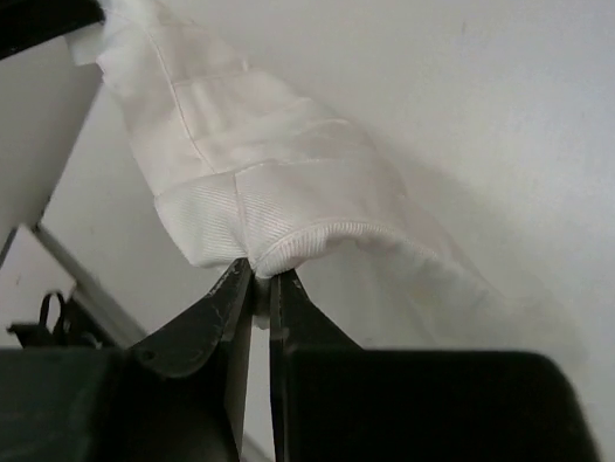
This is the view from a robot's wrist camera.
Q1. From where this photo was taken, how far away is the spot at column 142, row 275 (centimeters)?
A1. Around 66.0 cm

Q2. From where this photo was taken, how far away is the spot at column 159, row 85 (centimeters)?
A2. Around 23.7 cm

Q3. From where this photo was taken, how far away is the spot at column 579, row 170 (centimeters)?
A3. Around 42.3 cm

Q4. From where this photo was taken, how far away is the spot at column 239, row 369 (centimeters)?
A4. Around 9.8 cm

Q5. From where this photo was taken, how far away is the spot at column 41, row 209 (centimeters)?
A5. Around 84.5 cm

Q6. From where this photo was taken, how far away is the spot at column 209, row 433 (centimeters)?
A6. Around 6.4 cm

